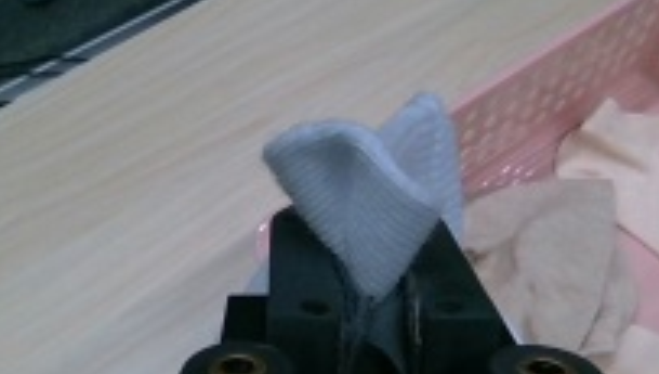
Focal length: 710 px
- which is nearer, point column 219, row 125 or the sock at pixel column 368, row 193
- The sock at pixel column 368, row 193
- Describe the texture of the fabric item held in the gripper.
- Ribbed, with fine parallel lines
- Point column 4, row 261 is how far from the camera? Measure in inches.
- Approximately 15.7 inches
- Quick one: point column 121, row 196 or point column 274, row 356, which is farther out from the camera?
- Point column 121, row 196
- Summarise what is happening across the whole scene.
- A black gripper is holding a bluish-grey ribbed fabric item above a light wood-grain surface. To the right is a pink basket with a perforated side, containing beige and pale pink fabric pieces. A dark area is visible in the top left corner.
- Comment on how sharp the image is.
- Soft and slightly blurry
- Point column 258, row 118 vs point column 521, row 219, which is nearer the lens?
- Point column 521, row 219
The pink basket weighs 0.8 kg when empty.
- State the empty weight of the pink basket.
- 0.8 kg
